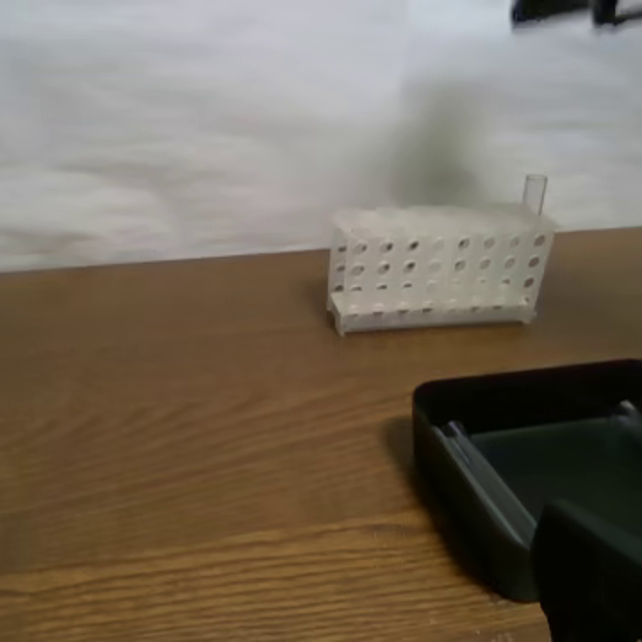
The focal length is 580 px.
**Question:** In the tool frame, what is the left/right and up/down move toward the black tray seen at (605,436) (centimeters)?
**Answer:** 22.9 centimeters to the right; 16.0 centimeters down.

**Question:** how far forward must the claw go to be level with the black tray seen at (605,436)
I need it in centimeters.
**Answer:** 24.2 centimeters.

